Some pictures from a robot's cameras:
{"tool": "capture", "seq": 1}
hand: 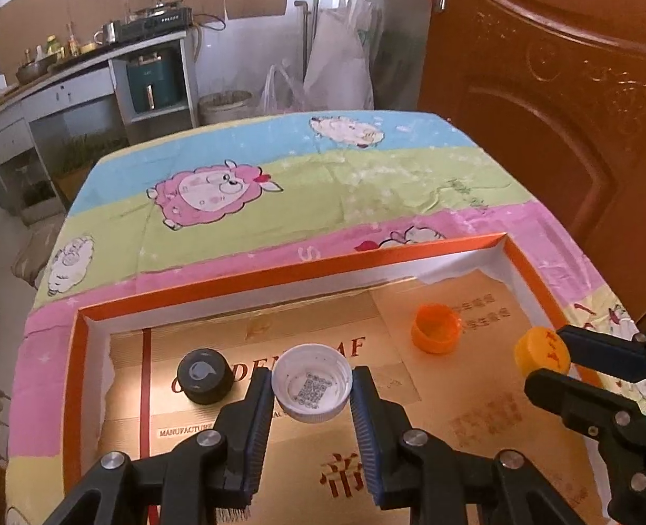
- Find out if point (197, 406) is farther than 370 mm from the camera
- no
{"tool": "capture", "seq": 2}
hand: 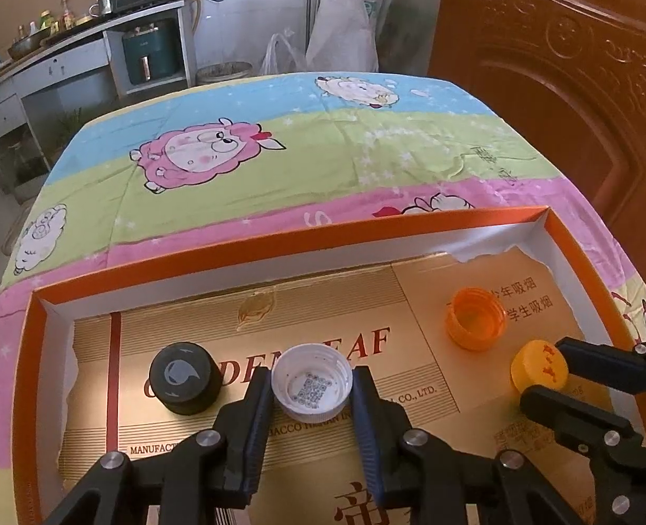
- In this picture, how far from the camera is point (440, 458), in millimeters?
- 66 mm
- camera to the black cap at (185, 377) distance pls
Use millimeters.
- 113 mm
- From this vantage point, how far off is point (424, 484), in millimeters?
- 59 mm
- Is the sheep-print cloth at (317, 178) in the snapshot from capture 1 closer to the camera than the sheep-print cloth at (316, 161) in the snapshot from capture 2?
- no
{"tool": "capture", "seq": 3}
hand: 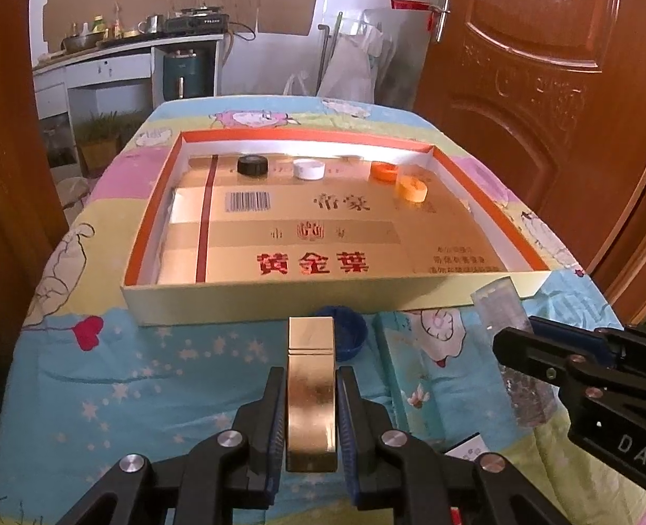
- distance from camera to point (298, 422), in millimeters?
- 103 mm
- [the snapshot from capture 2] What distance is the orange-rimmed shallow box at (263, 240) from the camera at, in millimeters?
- 138 mm
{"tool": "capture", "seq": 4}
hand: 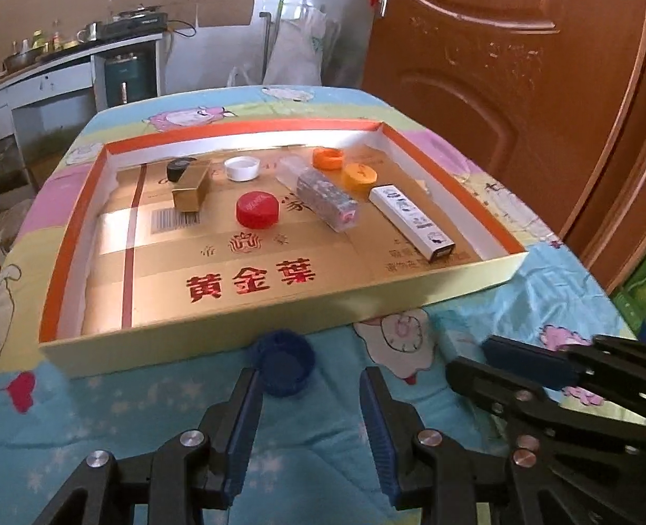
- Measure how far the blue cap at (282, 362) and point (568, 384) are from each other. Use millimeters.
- 140 mm
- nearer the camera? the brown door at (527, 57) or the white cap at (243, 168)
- the white cap
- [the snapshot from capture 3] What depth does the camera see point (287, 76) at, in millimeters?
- 1810 mm
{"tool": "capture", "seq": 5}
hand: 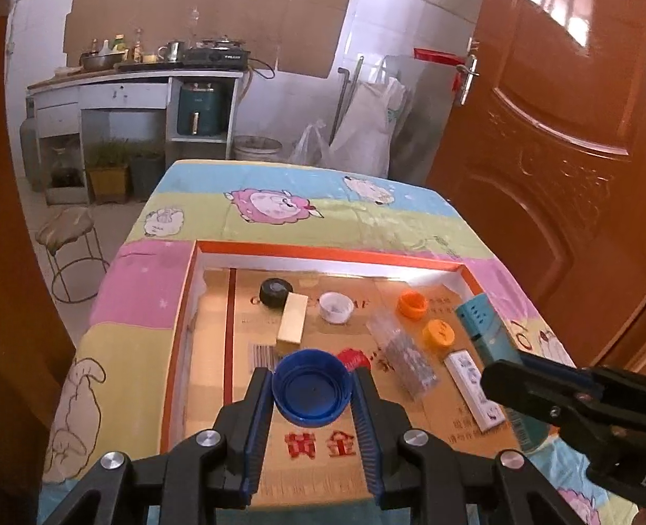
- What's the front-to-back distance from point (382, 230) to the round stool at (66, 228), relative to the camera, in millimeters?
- 432 mm
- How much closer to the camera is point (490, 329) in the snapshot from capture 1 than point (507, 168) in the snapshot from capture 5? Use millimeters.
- 554 mm
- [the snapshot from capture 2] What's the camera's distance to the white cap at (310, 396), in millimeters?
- 115 mm
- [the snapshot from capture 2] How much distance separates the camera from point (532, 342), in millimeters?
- 124 mm
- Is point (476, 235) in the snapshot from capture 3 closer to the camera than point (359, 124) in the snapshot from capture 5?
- yes
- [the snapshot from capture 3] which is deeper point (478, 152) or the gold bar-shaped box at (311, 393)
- point (478, 152)
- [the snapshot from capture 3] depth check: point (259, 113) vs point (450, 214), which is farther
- point (259, 113)
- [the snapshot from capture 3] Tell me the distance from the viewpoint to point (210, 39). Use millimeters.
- 1184 mm
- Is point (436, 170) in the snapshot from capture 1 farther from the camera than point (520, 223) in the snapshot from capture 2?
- yes
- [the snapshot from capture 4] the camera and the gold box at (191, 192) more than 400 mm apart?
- no
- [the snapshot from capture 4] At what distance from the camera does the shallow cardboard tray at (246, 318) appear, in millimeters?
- 137 mm
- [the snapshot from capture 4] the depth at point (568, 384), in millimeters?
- 112 mm
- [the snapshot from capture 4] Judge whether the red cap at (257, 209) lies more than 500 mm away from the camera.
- no
